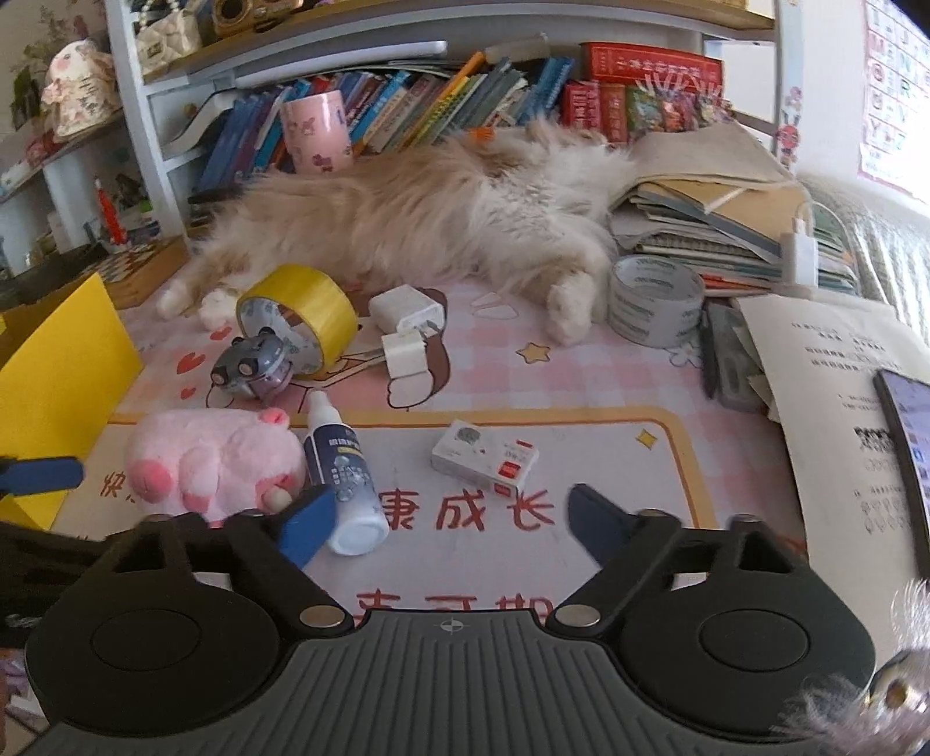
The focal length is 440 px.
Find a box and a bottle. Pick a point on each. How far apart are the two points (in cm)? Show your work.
Box: pixel (469, 452), depth ≈ 24.3 cm
Bottle: pixel (337, 463), depth ≈ 22.2 cm
Gap across the image ≈ 7.1 cm
Depth gap = 24.3 − 22.2 = 2.1 cm
Total distance = √(gap across the image² + depth gap²) = √(7.1² + 2.1²) = 7.4 cm
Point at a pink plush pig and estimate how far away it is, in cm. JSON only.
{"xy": [211, 463], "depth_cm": 19.1}
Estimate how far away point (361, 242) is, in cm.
38.7
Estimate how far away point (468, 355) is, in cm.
33.2
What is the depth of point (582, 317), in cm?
31.9
